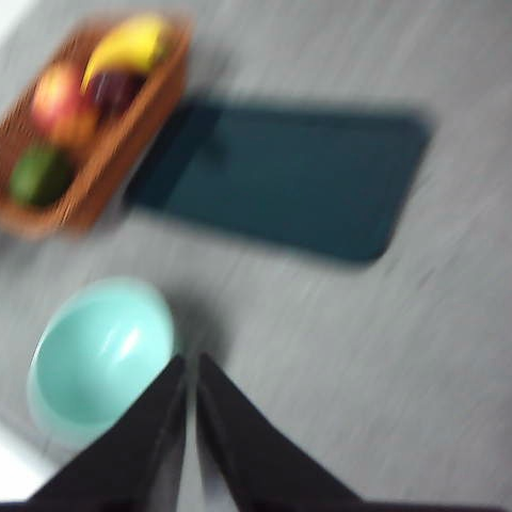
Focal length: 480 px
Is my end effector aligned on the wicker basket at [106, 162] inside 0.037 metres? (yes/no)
No.

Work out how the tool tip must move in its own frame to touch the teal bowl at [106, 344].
0.072 metres to the left, 0.151 metres down, 0.256 metres forward.

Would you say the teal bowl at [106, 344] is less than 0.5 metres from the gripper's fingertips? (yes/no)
Yes.

